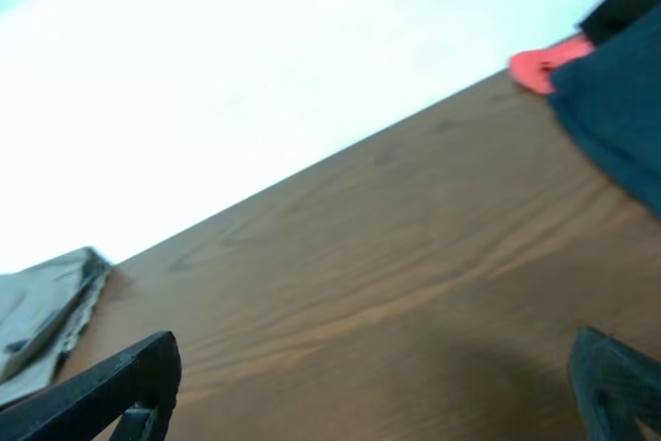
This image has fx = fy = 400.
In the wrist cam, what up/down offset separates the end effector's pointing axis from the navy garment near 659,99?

On the wrist cam picture, the navy garment near 659,99 is away from where the fingers aim, vertically, by 0.027 m up.

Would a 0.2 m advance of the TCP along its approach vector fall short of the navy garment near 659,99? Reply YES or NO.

YES.

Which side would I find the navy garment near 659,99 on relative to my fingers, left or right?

Relative to the gripper, the navy garment near 659,99 is on the right.

